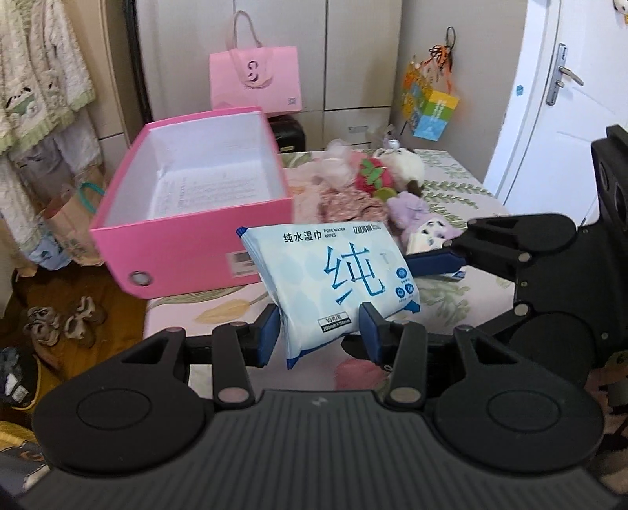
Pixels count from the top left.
the surface at [290, 380] range from camera (inches): 9.6
lens-to-wipes pack seen at [334, 281] distance (inches): 6.8
the pink box seen at [188, 235]–the wipes pack seen at [334, 281] distance (inches): 5.9
the surface at [456, 311] z-depth (inches): 12.1
depth at the surface at [140, 230] (inches): 8.9
depth reading for the pink box seen at [188, 235] (inches): 9.7
the surface at [491, 349] depth estimate (inches): 3.0
the surface at [300, 142] depth (from camera) (inches): 39.2
